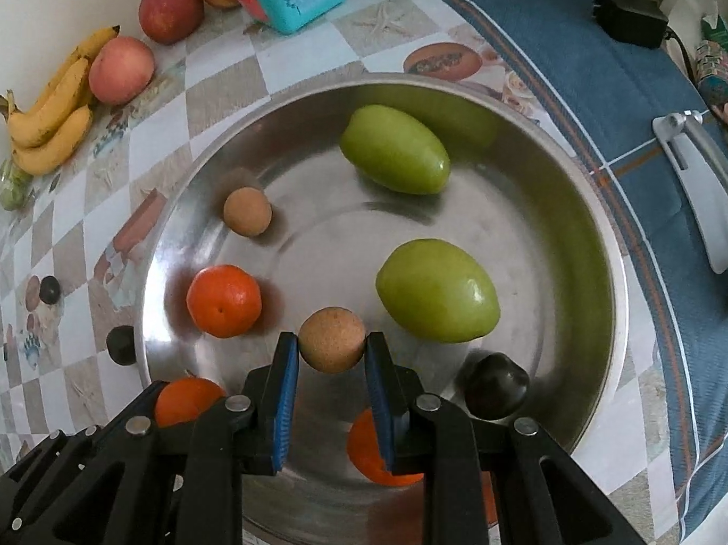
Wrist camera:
Prompt: If the photo is rotated 180 degrees, on which side of the small brown round fruit located at (332, 339) does the tangerine located at (222, 300) appear, left or right?
Response: right

Prompt: For someone standing across from the camera and looking straight back at it, is the small brown round fruit located at (332, 339) to the left or right of the tangerine located at (222, 300)?
Response: left

Prompt: After the wrist spins the camera 360 degrees about its viewing axis, where does the steel basin located at (606, 275) appear, left or right?
Response: right

